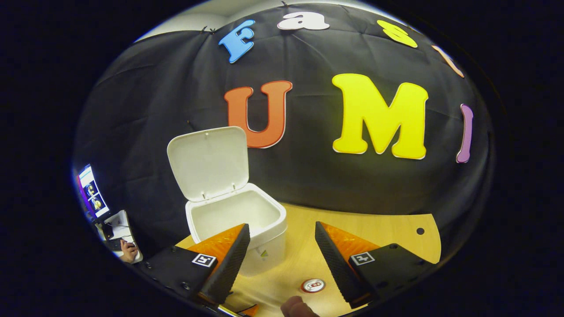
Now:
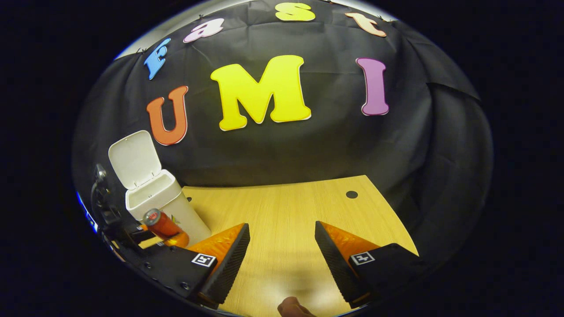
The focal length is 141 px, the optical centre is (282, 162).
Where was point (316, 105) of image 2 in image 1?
[430, 146]
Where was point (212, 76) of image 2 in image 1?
[334, 81]
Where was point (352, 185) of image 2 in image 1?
[422, 222]
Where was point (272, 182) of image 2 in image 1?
[360, 212]
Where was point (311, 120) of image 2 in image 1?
[422, 160]
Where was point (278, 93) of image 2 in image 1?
[405, 125]
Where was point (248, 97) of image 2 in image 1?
[375, 120]
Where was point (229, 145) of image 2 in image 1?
[337, 169]
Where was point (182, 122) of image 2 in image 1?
[277, 125]
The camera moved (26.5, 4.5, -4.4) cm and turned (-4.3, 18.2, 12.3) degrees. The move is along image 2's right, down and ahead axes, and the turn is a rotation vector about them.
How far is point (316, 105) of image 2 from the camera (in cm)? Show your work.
Match in image 1: (430, 146)
Lens distortion: too large to triangulate
Depth ≈ 47.6 cm
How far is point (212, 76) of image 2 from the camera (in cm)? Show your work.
Match in image 1: (334, 81)
Lens distortion: too large to triangulate
Depth ≈ 42.3 cm
